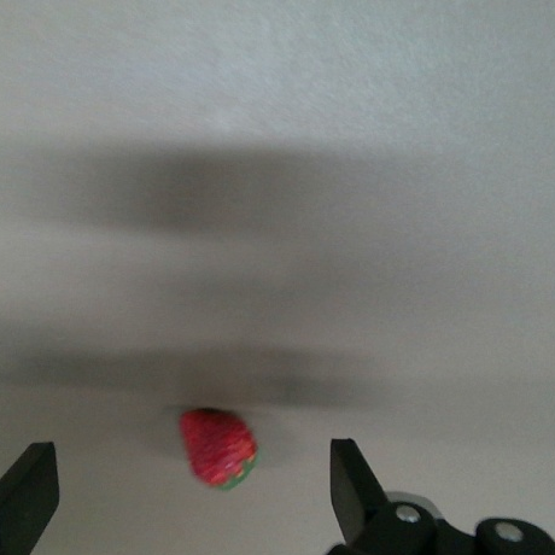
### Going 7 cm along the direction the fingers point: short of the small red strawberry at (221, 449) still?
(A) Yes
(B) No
B

